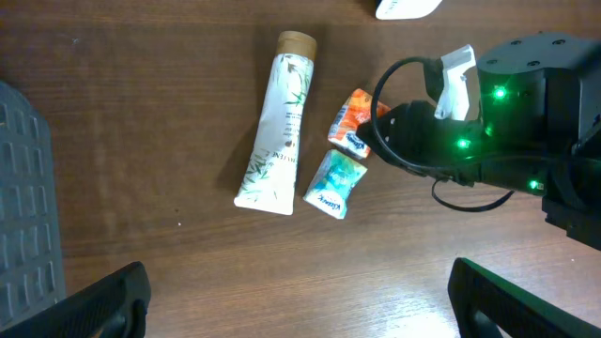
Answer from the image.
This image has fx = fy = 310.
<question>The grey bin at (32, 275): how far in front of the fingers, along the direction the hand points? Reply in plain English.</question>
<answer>12.4 centimetres from the fingertips.</answer>
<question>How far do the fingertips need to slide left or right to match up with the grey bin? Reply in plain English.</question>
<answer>Maybe 23.4 centimetres left.</answer>
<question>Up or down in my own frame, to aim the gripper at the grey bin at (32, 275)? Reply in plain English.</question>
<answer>Move the gripper down.</answer>
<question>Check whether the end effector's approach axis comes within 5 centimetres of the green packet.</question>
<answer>no</answer>
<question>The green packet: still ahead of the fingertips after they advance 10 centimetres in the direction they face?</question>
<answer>yes</answer>
